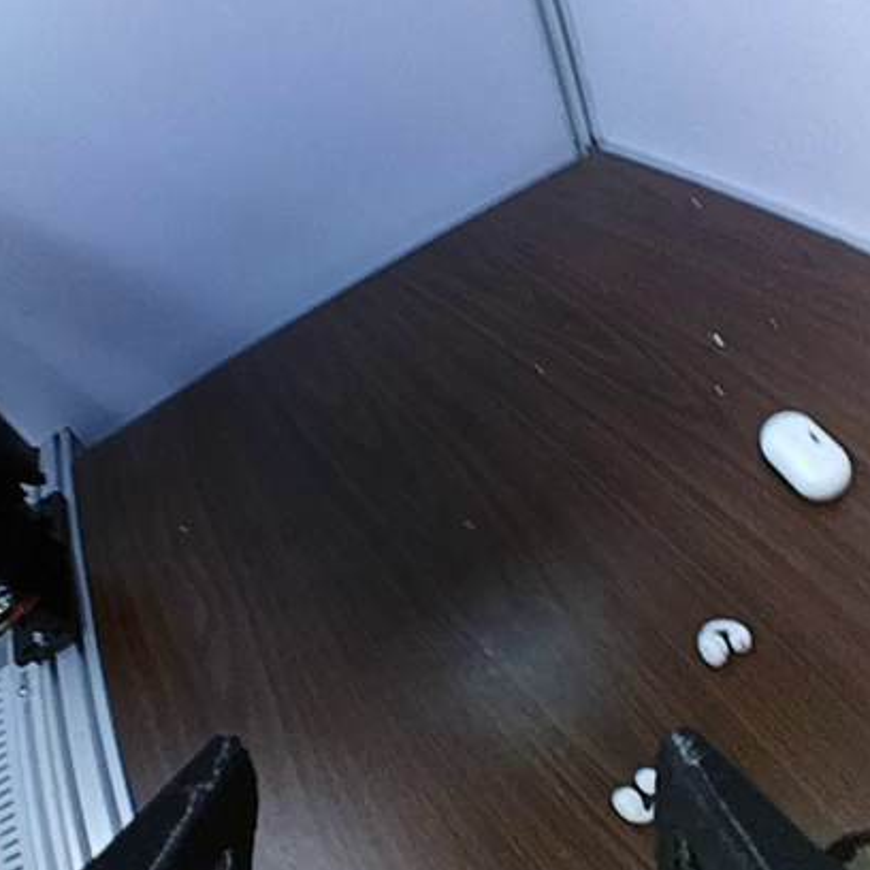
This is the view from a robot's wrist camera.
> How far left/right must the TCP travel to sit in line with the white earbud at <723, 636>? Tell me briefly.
Best guess: 14.9 cm to the right.
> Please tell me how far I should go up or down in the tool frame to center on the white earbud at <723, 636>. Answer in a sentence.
Move 17.9 cm down.
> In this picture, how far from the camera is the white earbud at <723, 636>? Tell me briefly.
35.6 cm or so.
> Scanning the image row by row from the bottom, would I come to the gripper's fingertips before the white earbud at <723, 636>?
Yes.
